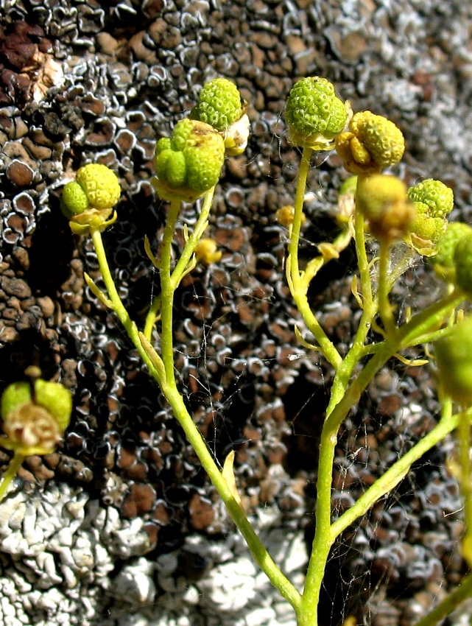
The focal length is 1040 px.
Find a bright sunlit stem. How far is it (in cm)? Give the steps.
Pixel: (296, 268)
Edges: (305, 149), (333, 365)
Span in pixels = sqrt((333 - 305)^2 + (365 - 149)^2) = 218 px
Real span: about 1.2 cm
Depth = focal length * real span / span in pixels = 1040 * 1.2 / 218 = 5.7 cm
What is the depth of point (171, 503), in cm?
6.5
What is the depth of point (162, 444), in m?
0.065
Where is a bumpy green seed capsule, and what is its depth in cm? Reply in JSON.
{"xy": [188, 161], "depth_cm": 5.1}
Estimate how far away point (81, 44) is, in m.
0.062
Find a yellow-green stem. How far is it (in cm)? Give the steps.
Pixel: (192, 427)
Edges: (171, 203), (295, 610)
Span in pixels = sqrt((295 - 171)^2 + (610 - 203)^2) = 425 px
Real span: about 2.2 cm
Depth = focal length * real span / span in pixels = 1040 * 2.2 / 425 = 5.4 cm
